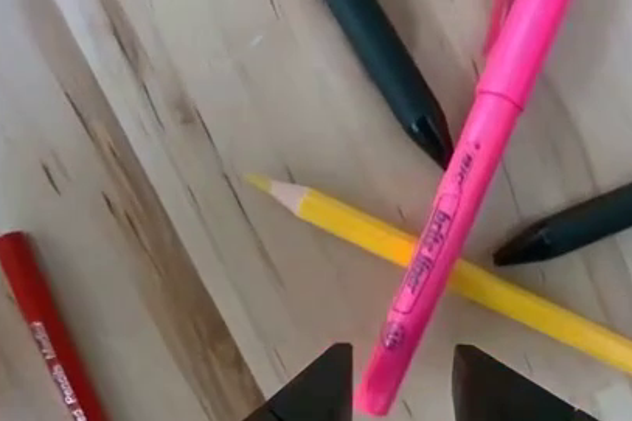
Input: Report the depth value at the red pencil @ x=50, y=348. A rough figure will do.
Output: 12 cm
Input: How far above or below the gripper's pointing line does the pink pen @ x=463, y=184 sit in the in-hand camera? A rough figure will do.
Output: Up by 4 cm
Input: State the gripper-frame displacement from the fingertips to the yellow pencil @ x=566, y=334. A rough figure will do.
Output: Right by 4 cm, up by 0 cm, forward by 2 cm
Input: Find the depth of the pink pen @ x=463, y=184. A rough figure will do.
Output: 11 cm
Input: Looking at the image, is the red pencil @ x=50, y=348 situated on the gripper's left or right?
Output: Left
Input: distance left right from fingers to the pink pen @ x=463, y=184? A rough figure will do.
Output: Right by 1 cm
